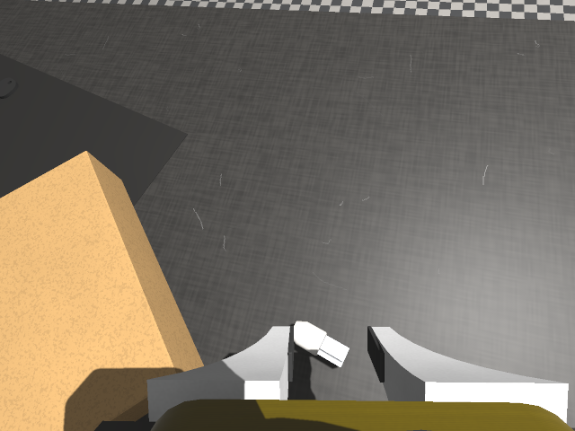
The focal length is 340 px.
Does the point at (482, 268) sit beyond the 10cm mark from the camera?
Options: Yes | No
Yes
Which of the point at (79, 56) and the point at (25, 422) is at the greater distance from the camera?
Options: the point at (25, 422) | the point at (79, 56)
the point at (79, 56)
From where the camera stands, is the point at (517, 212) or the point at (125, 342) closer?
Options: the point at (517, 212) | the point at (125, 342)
the point at (125, 342)
